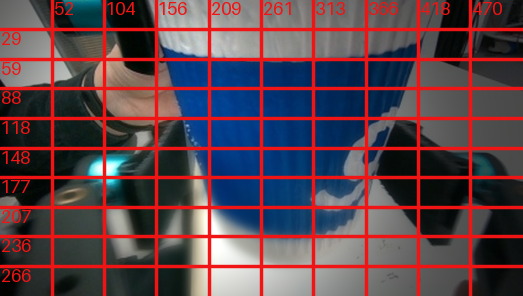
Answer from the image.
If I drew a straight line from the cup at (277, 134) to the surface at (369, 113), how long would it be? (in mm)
23 mm.
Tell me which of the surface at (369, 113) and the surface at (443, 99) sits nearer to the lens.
The surface at (369, 113).
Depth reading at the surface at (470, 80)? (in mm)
506 mm.
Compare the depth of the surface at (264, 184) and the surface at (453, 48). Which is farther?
The surface at (453, 48).
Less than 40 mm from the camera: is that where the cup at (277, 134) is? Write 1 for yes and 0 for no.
0
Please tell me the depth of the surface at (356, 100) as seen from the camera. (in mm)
62 mm.
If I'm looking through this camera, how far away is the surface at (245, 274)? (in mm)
246 mm.
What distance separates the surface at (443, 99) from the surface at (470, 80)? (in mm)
107 mm.
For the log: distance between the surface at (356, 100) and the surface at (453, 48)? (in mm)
1504 mm.
